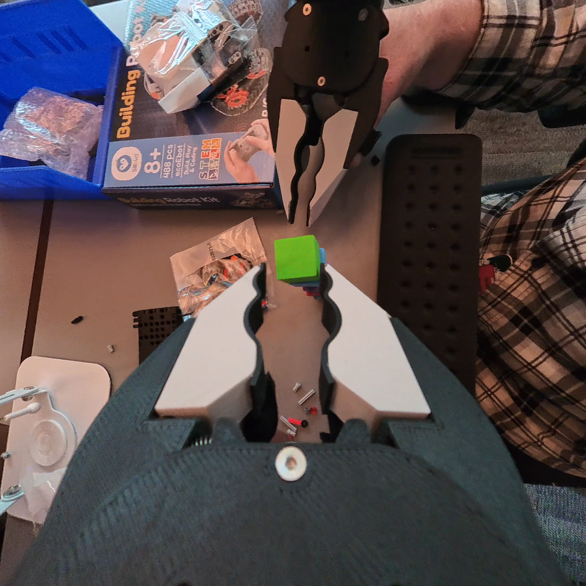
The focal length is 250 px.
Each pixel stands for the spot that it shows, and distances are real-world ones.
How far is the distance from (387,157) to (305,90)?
0.133m

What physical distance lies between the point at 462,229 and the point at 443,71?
15.4 cm

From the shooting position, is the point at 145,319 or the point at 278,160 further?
the point at 145,319

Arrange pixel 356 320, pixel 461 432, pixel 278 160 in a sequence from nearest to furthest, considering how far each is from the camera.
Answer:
pixel 461 432 < pixel 356 320 < pixel 278 160

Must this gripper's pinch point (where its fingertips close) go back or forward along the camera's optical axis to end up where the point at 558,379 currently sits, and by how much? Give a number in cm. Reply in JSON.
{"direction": "forward", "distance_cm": 11.2}

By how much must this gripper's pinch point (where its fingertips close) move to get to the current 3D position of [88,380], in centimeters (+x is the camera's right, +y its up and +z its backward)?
(-29.1, -14.0, -19.7)

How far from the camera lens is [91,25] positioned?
30.9 centimetres

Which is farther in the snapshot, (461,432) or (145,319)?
(145,319)

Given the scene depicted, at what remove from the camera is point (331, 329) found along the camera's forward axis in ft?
0.341

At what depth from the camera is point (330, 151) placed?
0.684ft

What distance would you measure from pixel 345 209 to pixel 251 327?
0.812 ft

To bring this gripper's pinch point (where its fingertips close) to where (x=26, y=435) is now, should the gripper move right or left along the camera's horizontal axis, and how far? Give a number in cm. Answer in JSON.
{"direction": "left", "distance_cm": 38.8}

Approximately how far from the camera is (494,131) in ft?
3.073

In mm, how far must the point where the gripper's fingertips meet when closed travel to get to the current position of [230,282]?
183

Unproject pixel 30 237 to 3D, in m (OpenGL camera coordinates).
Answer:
(-0.424, 0.090, -0.397)

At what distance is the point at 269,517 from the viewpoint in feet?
0.139

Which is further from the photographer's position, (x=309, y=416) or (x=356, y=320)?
(x=309, y=416)

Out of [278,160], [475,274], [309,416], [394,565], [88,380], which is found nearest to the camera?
[394,565]

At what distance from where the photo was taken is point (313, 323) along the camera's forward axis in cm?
29.9

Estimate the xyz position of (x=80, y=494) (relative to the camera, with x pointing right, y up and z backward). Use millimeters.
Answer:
(-42, -40, -48)

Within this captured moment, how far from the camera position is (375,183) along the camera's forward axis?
0.299 metres

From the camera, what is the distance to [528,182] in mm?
440

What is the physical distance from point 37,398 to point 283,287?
0.398m

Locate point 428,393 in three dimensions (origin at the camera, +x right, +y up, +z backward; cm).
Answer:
(3.7, -2.7, -6.6)

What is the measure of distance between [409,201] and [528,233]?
0.146 meters

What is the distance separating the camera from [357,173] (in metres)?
0.305

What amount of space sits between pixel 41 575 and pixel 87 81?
579 millimetres
